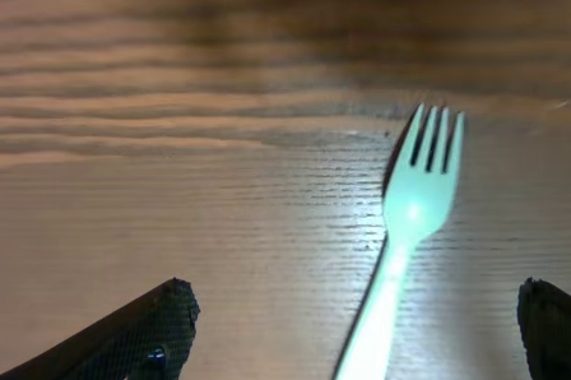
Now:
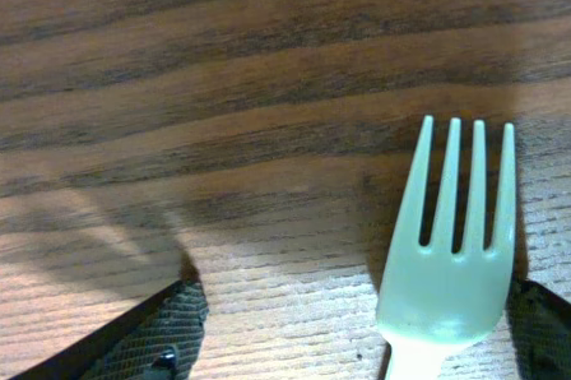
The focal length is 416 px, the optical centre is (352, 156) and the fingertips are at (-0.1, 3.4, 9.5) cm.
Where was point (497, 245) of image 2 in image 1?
[450, 171]
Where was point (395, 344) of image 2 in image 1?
[390, 232]
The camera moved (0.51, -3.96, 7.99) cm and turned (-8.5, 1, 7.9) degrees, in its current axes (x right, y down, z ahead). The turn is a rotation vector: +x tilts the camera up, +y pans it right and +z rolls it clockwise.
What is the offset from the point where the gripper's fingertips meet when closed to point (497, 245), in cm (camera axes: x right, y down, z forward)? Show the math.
Same point in image 1: (450, 171)
Lens distortion: small
Corrected for the turn = (450, 171) rotated by (8.5, -1, -7.9) degrees = (440, 96)
Disparity in y = 96 - 245 = -149 px
Pixels from centre = 96 - 156 = -60 px
Depth = (focal length × move down - pixels from centre × move ahead) / disparity = (416 × (-3.96) - (-60) × 7.99) / (-149) = (-1647.36 - (-479.4)) / (-149) = -1167.96 / (-149) = 7.8 cm
Right of the camera = (x - centre x) × depth / focal length = (497 - 352) × 7.8 / 416 = 2.7 cm
Down from the camera = (y - centre y) × depth / focal length = (245 - 156) × 7.8 / 416 = 1.7 cm
From the fingertips = (right, down, depth) - fingertips = (2.7, 1.7, 7.8) - (-0.1, 3.4, 9.5) = (2.8, -1.7, -1.7) cm
Between the fingers? no
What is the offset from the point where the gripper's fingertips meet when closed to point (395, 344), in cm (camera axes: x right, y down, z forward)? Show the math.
Same point in image 1: (390, 232)
Lens distortion: small
Corrected for the turn = (390, 232) rotated by (8.5, -1, -7.9) degrees = (388, 164)
Disparity in y = 164 - 344 = -180 px
Pixels from centre = 164 - 156 = 8 px
Depth = (focal length × move down - pixels from centre × move ahead) / disparity = (416 × (-3.96) - 8 × 7.99) / (-180) = (-1647.36 - 63.92) / (-180) = -1711.28 / (-180) = 9.5 cm
Right of the camera = (x - centre x) × depth / focal length = (395 - 352) × 9.5 / 416 = 1.0 cm
Down from the camera = (y - centre y) × depth / focal length = (344 - 156) × 9.5 / 416 = 4.3 cm
From the fingertips = (right, down, depth) - fingertips = (1.0, 4.3, 9.5) - (-0.1, 3.4, 9.5) = (1.1, 0.9, 0.0) cm
Between the fingers? yes
